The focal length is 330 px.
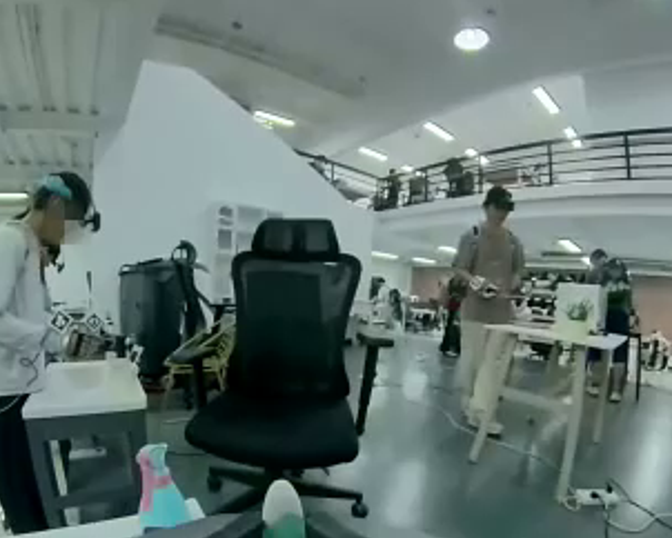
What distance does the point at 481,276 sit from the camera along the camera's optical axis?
7.490 feet

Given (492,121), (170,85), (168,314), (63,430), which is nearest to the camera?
(63,430)

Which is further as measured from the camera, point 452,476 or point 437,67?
point 437,67

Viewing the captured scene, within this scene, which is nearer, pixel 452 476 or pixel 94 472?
pixel 94 472

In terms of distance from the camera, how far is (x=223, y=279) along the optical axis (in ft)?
12.619

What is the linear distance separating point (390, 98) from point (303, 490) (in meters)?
8.139

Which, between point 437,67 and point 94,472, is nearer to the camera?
point 94,472

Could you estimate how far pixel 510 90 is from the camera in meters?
6.291

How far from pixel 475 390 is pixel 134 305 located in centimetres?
271.2

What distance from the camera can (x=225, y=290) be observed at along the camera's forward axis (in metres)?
3.857

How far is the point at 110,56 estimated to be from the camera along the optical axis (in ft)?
6.897

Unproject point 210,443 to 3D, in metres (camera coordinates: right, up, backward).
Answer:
(-0.333, -0.461, -0.775)

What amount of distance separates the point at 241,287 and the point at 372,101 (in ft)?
25.171

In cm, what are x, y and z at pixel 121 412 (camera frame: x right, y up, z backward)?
(-69.2, -44.1, -88.0)

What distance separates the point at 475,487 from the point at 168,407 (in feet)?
6.514

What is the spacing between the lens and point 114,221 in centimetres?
280.3

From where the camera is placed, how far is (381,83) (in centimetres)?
712.6

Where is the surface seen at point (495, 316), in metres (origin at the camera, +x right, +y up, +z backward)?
(1.082, -0.289, -2.215)

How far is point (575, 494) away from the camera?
4.056 ft

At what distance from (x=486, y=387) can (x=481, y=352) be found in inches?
9.69

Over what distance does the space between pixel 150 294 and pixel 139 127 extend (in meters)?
1.933

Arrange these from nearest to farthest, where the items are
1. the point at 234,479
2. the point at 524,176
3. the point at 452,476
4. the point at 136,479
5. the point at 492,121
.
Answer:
the point at 136,479 < the point at 234,479 < the point at 452,476 < the point at 524,176 < the point at 492,121

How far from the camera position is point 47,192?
97.8 centimetres
